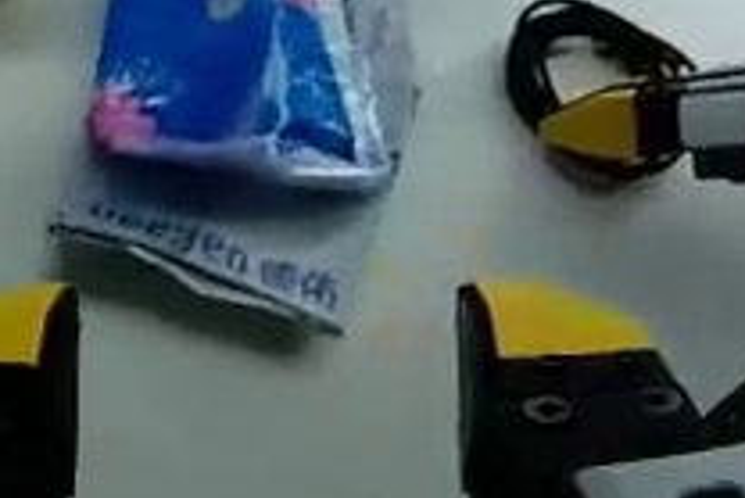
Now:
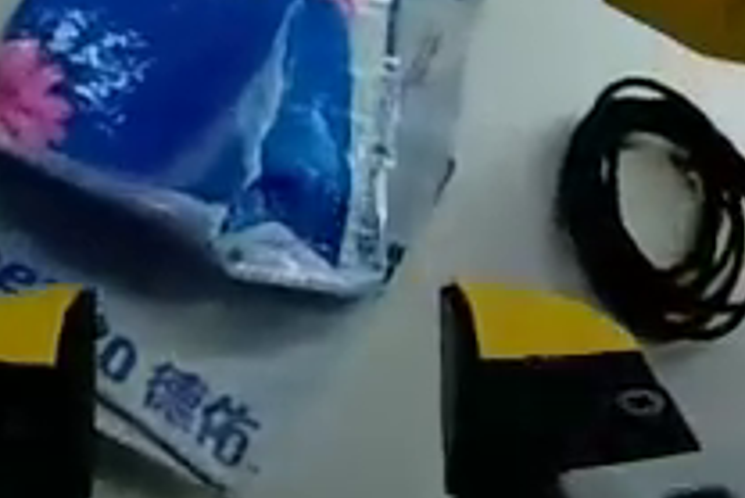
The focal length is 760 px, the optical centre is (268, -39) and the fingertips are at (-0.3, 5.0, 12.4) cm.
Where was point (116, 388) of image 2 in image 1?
[241, 276]
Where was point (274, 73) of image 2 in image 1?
[278, 60]
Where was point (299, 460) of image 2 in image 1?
[372, 307]
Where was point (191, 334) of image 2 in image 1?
[277, 237]
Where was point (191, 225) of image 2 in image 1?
[255, 155]
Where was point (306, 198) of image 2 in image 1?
[323, 133]
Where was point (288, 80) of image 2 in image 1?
[288, 63]
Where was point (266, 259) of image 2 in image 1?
[311, 165]
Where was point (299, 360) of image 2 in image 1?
[350, 239]
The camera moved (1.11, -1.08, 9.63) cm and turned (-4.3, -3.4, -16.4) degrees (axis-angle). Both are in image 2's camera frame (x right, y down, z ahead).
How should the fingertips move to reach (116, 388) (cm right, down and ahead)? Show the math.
In image 1: (241, 276)
Lens distortion: too large to triangulate
Depth ≈ 13.8 cm
Right of the camera ≈ -3.2 cm
Down from the camera ≈ 8.9 cm
From the fingertips = (right, down, depth) − fingertips = (-3.2, 8.9, 13.8) − (-0.3, 5.0, 12.4) = (-2.9, 3.9, 1.4) cm
Between the fingers? no
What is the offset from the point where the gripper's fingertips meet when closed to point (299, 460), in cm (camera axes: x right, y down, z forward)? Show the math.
In image 1: (372, 307)
Lens distortion: too large to triangulate
Depth ≈ 15.9 cm
Right of the camera ≈ 0.8 cm
Down from the camera ≈ 12.4 cm
From the fingertips = (right, down, depth) − fingertips = (0.8, 12.4, 15.9) − (-0.3, 5.0, 12.4) = (1.1, 7.4, 3.5) cm
Between the fingers? no
